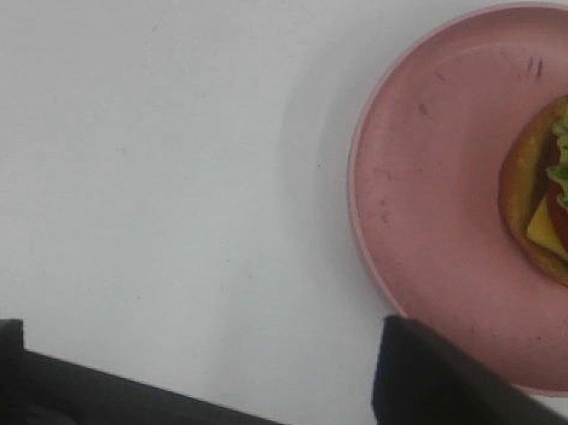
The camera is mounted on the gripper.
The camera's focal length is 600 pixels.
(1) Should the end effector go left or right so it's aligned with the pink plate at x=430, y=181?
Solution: right
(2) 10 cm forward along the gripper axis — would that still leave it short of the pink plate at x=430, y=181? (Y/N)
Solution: Y
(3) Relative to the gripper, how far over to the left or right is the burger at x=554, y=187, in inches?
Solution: 6.7 in right
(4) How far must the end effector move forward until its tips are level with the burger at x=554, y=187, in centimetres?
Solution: 16.7 cm
